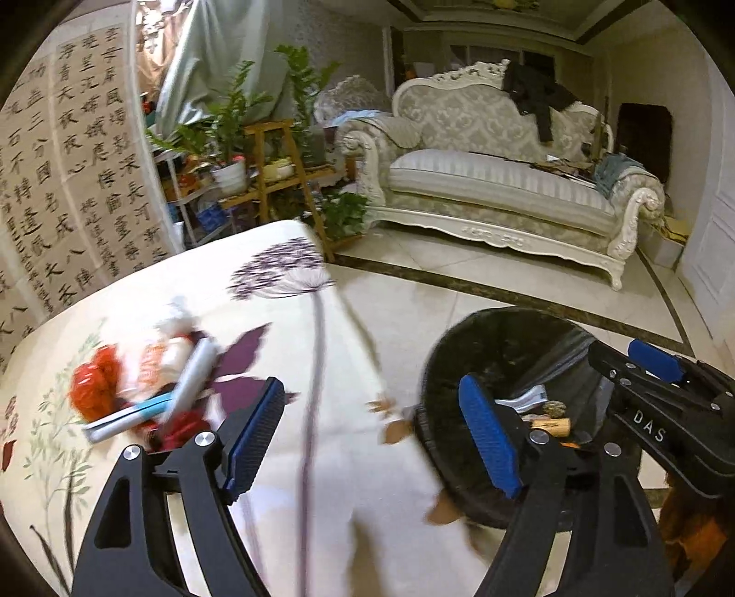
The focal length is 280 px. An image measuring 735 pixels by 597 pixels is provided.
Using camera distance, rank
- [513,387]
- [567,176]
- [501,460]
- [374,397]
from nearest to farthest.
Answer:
1. [501,460]
2. [374,397]
3. [513,387]
4. [567,176]

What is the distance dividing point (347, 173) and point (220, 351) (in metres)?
2.695

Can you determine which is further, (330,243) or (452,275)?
(330,243)

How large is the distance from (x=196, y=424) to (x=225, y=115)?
3.901 ft

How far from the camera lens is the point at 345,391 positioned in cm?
18.1

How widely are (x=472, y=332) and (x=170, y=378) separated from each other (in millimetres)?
324

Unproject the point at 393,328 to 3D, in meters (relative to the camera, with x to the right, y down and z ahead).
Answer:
(0.089, 0.077, 1.091)

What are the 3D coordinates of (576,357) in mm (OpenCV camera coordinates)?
(268, 63, 292)

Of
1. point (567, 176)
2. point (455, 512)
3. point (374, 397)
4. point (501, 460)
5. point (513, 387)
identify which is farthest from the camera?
point (567, 176)

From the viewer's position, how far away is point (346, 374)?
0.191m

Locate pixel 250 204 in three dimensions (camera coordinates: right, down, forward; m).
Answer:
(-0.610, -0.526, 1.264)

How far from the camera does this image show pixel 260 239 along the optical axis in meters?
0.365

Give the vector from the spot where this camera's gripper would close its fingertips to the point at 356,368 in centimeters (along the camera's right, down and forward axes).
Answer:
(-1.0, 0.7, 6.4)

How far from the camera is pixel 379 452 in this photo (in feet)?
0.484

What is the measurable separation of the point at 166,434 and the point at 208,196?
139.4cm

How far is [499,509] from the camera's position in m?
0.166

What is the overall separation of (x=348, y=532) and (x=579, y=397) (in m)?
0.314

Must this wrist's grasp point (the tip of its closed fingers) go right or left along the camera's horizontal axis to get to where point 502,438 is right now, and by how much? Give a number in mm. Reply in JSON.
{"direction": "right", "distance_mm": 41}

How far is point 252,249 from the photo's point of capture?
0.344 metres

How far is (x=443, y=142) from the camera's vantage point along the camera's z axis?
1.646 m

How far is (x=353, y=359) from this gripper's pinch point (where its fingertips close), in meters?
0.071

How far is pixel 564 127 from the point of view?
123.6 cm

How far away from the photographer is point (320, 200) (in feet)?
4.671

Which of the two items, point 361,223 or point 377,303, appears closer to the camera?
point 377,303

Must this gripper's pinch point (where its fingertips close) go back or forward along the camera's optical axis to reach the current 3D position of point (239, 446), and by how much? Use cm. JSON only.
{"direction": "back", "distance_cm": 5.9}

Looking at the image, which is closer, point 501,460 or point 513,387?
point 501,460

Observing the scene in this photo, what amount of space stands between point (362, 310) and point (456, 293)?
1.410 feet
